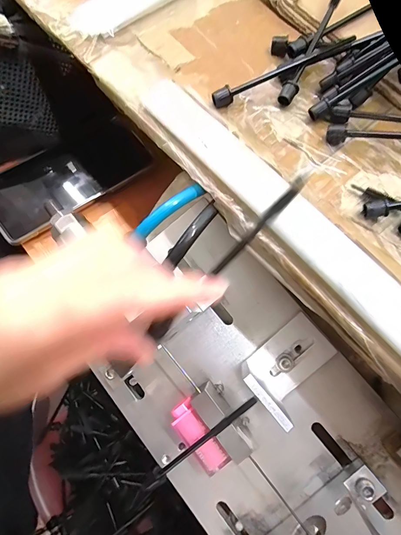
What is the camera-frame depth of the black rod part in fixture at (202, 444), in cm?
21.8
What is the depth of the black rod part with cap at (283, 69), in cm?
21.5
